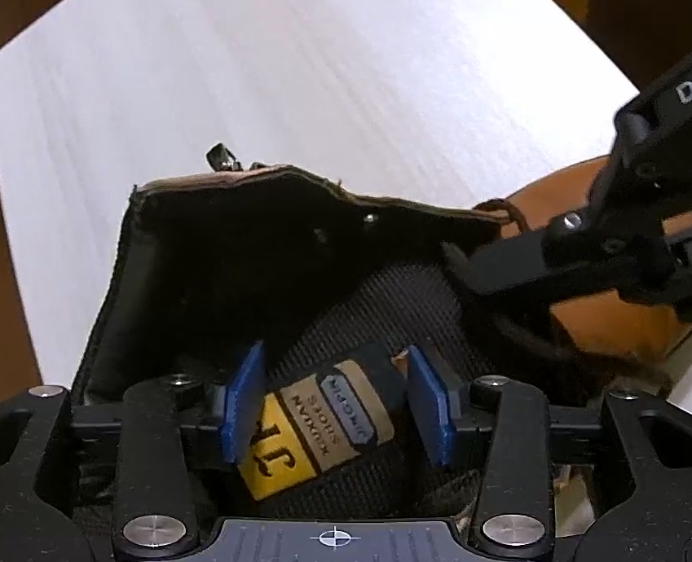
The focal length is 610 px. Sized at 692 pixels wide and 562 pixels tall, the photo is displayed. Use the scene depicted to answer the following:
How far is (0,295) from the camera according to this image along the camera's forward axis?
3.888ft

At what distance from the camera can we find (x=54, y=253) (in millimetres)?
386

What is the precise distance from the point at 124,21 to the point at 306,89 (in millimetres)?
179

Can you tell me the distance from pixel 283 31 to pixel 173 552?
1.237ft

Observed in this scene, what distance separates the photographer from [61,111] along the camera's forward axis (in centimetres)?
41.8

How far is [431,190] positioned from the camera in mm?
333

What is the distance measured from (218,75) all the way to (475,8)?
17.6cm

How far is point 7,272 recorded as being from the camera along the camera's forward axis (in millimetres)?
1201

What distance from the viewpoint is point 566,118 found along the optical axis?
31.4cm

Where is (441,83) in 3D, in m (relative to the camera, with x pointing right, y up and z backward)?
(0.057, 0.115, -0.343)

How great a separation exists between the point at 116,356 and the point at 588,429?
0.105m

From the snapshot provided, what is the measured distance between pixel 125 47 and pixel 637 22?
0.992 meters

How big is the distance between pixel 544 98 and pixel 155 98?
0.849ft

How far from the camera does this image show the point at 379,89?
355 millimetres

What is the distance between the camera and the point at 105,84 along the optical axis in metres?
0.412

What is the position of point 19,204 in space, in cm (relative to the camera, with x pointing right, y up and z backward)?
(-24.2, 5.1, -40.4)

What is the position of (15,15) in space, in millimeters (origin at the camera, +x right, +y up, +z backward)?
(-991, 765, -1497)

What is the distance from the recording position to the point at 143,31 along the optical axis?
0.416 meters
